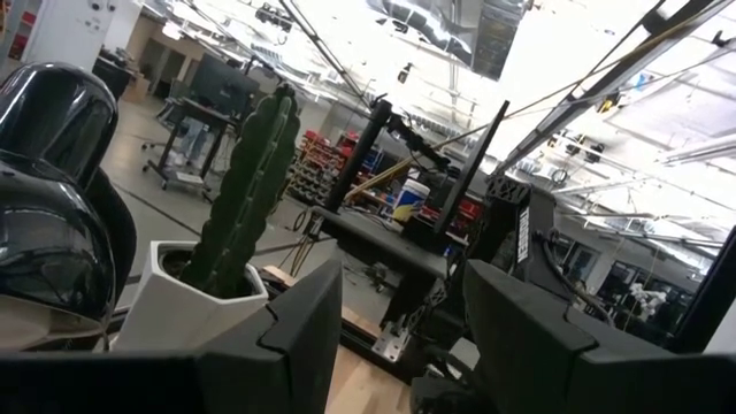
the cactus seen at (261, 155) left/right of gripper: left
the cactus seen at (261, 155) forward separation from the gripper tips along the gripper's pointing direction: 29 cm
